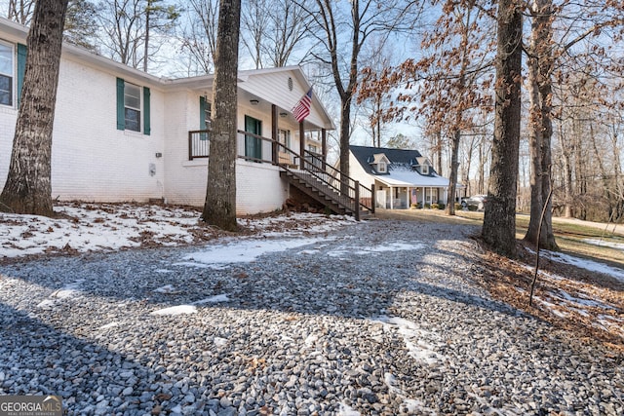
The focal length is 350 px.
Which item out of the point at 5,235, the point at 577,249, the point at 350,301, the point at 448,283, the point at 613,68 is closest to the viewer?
the point at 350,301

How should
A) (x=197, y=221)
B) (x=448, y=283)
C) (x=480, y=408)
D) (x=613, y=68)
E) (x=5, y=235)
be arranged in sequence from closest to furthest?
(x=480, y=408)
(x=448, y=283)
(x=5, y=235)
(x=613, y=68)
(x=197, y=221)

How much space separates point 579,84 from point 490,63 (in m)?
1.61

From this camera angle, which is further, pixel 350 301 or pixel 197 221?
pixel 197 221

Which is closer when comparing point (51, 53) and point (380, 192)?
point (51, 53)

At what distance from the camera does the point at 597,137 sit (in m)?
26.0

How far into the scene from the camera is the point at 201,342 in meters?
2.03

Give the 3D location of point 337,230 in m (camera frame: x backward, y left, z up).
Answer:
(-8.98, -0.67, -0.58)

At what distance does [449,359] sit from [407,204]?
27.7 metres

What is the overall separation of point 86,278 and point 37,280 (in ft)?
1.39

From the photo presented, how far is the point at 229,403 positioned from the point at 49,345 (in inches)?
50.4

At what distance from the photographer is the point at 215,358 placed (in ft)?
6.09

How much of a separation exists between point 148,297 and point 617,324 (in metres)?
4.54

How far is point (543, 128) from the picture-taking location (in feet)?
28.4

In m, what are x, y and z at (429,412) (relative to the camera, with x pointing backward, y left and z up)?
(-1.51, -0.51, -0.89)

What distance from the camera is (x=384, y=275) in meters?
3.73

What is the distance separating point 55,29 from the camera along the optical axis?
6.00 metres

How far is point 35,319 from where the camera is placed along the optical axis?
242 cm

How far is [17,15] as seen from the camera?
1543 cm

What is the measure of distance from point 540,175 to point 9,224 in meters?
11.7

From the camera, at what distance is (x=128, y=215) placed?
7.69 meters

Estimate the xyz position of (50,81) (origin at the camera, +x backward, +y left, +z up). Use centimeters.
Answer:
(-598, 451, 219)

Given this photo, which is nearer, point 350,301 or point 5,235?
point 350,301
